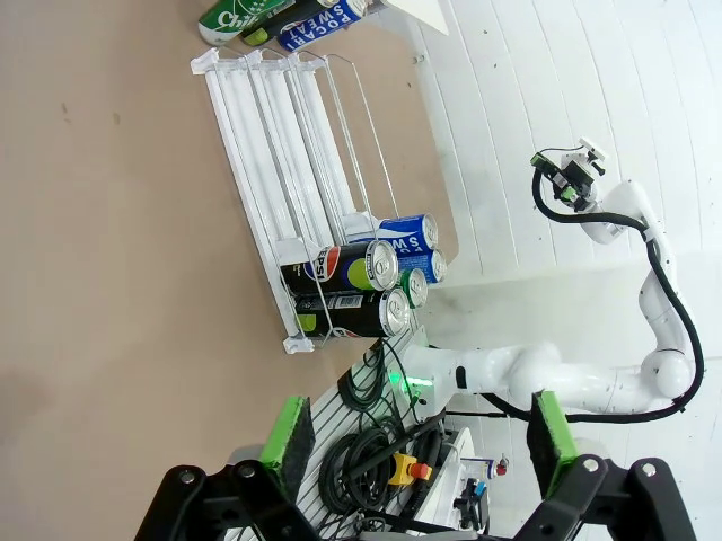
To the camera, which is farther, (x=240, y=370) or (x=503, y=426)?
(x=503, y=426)

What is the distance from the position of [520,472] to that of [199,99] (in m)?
2.51

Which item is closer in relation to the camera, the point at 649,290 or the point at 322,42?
the point at 322,42

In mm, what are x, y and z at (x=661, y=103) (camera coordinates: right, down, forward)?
(1342, -767, 1350)

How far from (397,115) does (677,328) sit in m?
0.77

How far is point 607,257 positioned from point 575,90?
2.602 ft

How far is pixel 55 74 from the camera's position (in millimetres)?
267

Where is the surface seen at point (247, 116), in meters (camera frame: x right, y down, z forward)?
(-0.139, -0.196, 0.467)

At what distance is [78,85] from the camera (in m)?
0.29

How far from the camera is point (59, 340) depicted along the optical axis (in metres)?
0.27

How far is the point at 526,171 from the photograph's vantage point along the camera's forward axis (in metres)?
1.79

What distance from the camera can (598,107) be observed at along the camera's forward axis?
4.992ft

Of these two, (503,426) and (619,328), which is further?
(503,426)

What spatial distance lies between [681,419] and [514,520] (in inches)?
52.14

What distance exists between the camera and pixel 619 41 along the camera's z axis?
1.34 metres

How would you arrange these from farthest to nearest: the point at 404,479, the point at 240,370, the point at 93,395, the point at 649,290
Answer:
the point at 404,479 > the point at 649,290 > the point at 240,370 > the point at 93,395

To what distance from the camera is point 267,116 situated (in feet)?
1.63

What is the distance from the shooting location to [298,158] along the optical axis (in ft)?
1.79

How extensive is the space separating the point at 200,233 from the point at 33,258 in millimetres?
183

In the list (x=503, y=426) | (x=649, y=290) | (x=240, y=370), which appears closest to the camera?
(x=240, y=370)

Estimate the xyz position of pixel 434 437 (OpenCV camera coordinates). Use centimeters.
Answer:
(21.5, 47.1, 110.6)

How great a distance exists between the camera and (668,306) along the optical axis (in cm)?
69.8

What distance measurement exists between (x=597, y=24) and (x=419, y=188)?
4.624 ft
